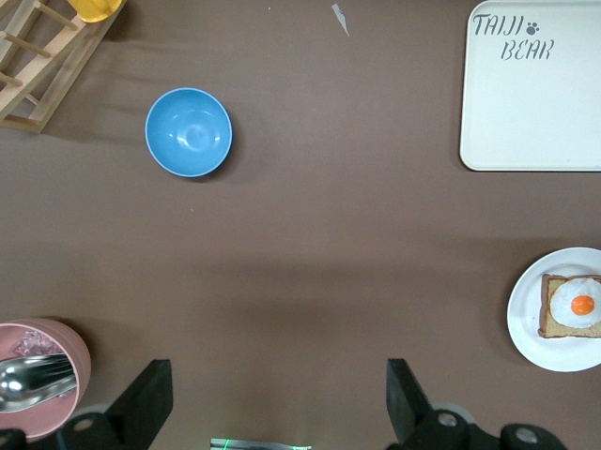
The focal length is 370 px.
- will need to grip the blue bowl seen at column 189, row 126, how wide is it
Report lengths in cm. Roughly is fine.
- 13 cm
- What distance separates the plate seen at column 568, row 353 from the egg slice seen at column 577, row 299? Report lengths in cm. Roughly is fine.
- 10 cm
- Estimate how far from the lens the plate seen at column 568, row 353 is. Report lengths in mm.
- 637 mm
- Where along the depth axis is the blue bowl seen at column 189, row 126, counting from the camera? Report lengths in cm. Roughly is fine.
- 59 cm
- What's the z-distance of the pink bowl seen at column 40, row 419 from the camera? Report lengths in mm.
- 619 mm
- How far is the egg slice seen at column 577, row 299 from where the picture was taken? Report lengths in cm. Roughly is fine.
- 61 cm
